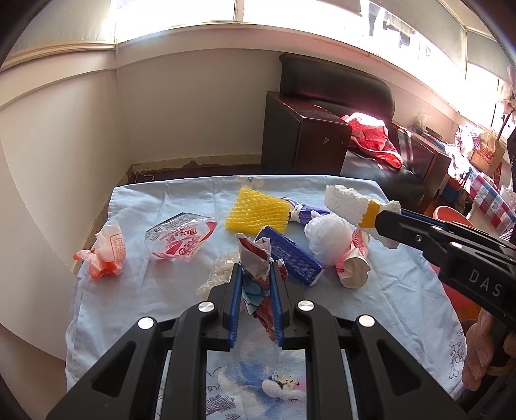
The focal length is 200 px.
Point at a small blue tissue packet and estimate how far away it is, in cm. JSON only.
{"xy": [302, 266], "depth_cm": 17.8}
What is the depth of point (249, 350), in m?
0.156
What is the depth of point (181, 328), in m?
0.064
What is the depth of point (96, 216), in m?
0.798
